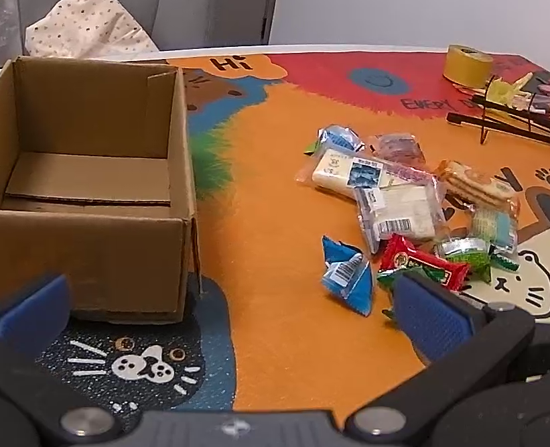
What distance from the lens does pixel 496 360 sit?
0.079 meters

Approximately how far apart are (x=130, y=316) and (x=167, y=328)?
1.18 inches

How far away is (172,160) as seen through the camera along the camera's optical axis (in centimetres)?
41.5

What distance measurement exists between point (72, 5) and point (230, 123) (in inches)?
28.10

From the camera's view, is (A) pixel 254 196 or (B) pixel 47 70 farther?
(A) pixel 254 196

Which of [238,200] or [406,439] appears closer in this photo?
[406,439]

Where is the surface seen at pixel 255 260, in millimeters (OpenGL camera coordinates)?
(-15, -30, -401)

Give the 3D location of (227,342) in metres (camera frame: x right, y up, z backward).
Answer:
(-0.032, -0.082, -0.337)

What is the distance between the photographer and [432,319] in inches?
4.63

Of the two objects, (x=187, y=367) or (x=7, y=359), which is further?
(x=187, y=367)

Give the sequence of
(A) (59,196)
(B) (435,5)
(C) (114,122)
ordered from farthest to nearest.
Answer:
(B) (435,5), (C) (114,122), (A) (59,196)

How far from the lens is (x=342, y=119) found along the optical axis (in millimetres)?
609

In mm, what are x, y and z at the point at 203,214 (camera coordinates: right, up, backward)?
(-62, 7, -433)

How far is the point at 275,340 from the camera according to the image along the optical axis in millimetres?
345

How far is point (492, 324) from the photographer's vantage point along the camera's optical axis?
0.297 feet

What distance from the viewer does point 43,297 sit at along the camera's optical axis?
0.114 m

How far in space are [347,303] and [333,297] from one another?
0.012 metres

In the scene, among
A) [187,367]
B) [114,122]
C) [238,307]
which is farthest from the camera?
[114,122]

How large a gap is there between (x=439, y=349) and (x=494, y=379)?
34 millimetres

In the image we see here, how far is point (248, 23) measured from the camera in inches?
88.53

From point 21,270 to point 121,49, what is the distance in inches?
36.87

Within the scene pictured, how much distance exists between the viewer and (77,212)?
395 mm

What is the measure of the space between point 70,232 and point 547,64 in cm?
114.8
